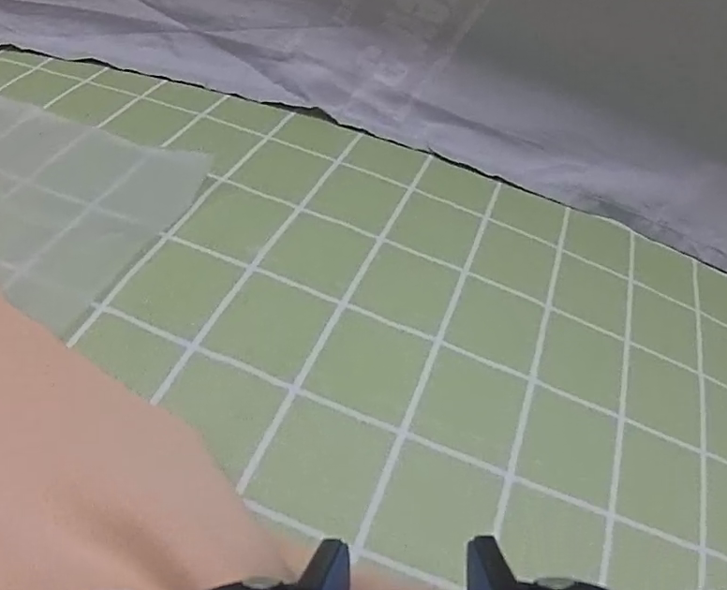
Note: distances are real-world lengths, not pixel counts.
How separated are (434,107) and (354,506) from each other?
0.801 ft

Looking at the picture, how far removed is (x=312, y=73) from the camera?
0.382 m

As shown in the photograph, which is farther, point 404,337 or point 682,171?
point 682,171

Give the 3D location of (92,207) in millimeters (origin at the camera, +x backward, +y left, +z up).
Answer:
(-278, 114, 39)

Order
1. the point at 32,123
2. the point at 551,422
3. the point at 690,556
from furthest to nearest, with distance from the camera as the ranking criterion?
the point at 32,123 > the point at 551,422 > the point at 690,556

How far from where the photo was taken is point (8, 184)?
281 mm

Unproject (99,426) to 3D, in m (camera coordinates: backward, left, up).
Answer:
(-0.173, 0.070, -0.033)

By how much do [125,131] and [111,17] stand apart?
0.371ft

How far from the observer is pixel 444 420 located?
23.6 centimetres

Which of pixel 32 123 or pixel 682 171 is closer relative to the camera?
pixel 32 123

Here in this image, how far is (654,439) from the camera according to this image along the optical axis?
0.250 meters

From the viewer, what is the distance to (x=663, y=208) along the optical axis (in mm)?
358

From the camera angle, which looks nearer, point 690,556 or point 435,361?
point 690,556

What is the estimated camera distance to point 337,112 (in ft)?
1.235

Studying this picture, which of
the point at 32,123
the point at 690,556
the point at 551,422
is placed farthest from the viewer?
the point at 32,123

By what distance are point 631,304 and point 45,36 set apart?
1.222 feet

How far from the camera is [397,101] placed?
37.8 centimetres

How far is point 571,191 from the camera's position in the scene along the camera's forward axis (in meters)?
0.363

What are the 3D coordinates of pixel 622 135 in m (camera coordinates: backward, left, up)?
(-0.355, -0.138, 0.090)

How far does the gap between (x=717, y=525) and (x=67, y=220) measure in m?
0.281

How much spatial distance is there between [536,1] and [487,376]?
0.655 ft

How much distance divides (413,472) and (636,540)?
81mm

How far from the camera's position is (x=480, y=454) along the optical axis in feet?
0.747
